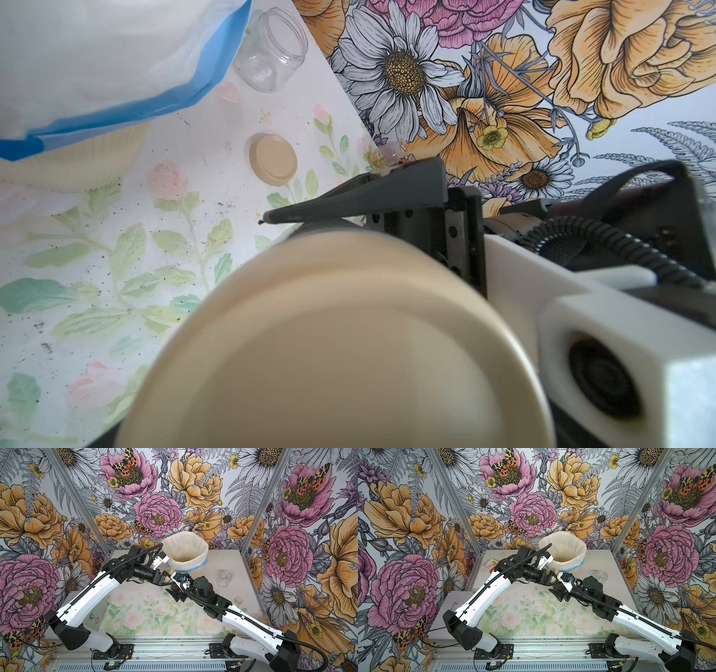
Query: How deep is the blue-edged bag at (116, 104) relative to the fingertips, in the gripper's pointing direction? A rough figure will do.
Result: Roughly 8 cm ahead of the tips.
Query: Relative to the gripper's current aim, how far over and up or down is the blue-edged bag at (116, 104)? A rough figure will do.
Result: Jog 12 cm to the left and 8 cm up.
